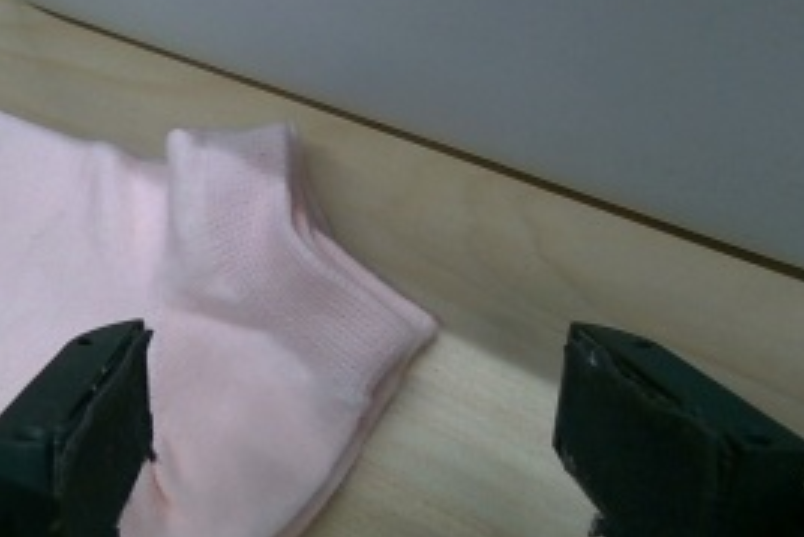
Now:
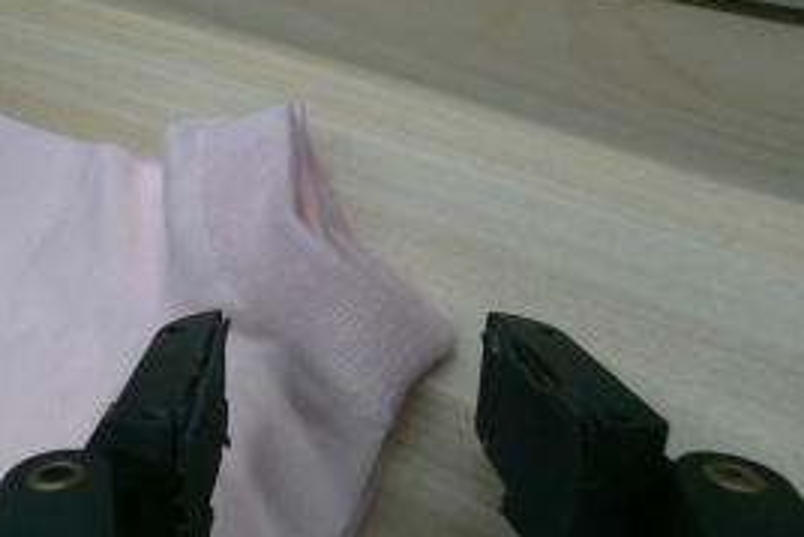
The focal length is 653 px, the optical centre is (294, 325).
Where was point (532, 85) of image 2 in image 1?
[428, 279]
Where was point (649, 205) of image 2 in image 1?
[532, 428]
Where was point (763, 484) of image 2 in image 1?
on the gripper
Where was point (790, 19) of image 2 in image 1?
[678, 230]
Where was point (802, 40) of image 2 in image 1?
[688, 255]
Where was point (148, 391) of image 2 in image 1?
on the gripper
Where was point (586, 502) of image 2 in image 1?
on the gripper
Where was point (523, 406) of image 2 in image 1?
on the gripper
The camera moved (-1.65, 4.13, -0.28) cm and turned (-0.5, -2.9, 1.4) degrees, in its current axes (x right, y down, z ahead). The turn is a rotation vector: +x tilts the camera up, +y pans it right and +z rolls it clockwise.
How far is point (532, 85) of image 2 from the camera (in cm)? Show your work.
Match in image 1: (428, 279)
Lens distortion: small
Without the rotation = (428, 279) rotated by (0.5, 2.9, -1.4) degrees = (462, 269)
Shift in y = 269 - 85 = 184 px
Pixels from centre = 269 - 325 = -56 px
Depth = (focal length * move down - pixels from centre * move ahead) / shift = (653 * 4.13 - (-56) * (-0.28)) / 184 = (2696.89 - 15.68) / 184 = 2681.21 / 184 = 14.6 cm
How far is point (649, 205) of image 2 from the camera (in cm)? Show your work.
Match in image 1: (532, 428)
Lens distortion: small
Without the rotation = (532, 428) rotated by (0.5, 2.9, -1.4) degrees = (572, 418)
Shift in y = 418 - 205 = 213 px
Pixels from centre = 418 - 325 = 93 px
Depth = (focal length * move down - pixels from centre * move ahead) / shift = (653 * 4.13 - 93 * (-0.28)) / 213 = (2696.89 - (-26.04)) / 213 = 2722.93 / 213 = 12.8 cm
